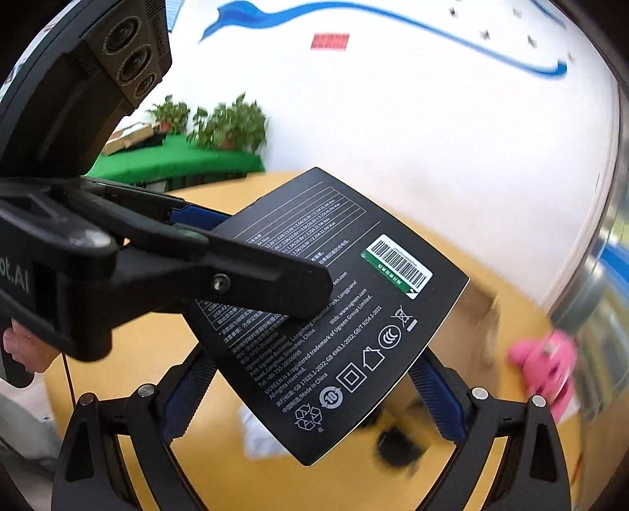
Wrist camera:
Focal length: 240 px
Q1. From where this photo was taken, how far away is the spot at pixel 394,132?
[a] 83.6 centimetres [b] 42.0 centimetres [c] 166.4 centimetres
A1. [a]

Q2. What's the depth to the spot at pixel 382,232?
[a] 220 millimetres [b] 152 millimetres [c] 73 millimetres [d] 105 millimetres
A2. [d]

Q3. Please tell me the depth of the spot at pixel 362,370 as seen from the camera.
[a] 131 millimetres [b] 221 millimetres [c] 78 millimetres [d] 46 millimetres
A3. [c]

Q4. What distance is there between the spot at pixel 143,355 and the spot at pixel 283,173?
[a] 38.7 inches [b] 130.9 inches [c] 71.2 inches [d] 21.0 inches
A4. [a]

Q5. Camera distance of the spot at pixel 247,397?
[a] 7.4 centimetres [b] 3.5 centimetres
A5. [a]

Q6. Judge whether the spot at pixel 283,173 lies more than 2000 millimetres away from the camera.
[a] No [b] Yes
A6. [a]

